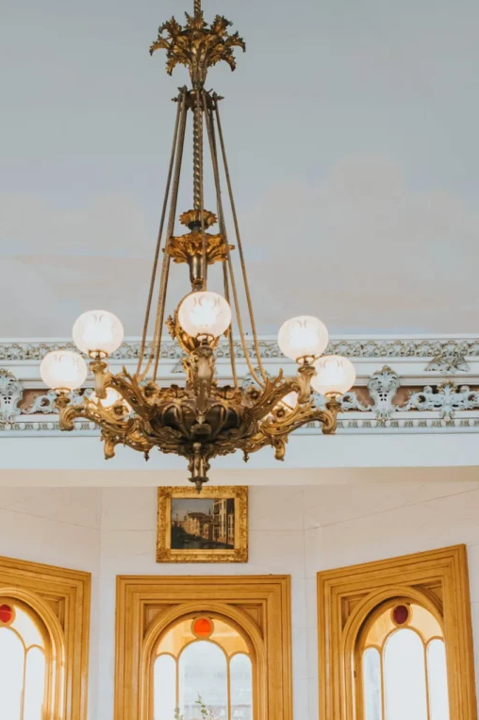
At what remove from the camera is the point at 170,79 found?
241 inches

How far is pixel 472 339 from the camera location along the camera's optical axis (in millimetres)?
6992

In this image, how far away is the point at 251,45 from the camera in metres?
5.92

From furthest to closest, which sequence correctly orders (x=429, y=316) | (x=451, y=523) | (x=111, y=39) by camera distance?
(x=451, y=523), (x=429, y=316), (x=111, y=39)

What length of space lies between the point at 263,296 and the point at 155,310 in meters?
0.74

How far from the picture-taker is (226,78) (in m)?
6.08

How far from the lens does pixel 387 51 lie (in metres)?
5.96

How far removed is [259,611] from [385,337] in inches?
131

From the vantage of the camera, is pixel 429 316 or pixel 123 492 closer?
pixel 429 316

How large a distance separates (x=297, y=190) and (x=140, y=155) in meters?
0.97

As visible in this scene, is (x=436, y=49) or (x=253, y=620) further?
(x=253, y=620)

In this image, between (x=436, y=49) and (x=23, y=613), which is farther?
(x=23, y=613)

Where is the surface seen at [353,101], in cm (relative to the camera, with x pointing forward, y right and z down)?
(615, 64, -145)

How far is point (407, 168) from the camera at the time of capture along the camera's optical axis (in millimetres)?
6413

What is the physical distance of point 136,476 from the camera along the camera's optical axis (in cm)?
690

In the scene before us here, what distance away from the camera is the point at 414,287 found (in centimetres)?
685

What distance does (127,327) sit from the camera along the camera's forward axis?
705 centimetres

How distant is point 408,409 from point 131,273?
204 centimetres

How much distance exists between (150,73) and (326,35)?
1.00 m

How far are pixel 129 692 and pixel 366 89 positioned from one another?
5.41m

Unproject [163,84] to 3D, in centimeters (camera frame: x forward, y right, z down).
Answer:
(613, -43, -155)

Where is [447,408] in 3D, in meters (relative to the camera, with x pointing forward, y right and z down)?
(6.98, 1.38, 0.33)

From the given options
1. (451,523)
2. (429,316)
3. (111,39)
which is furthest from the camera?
(451,523)
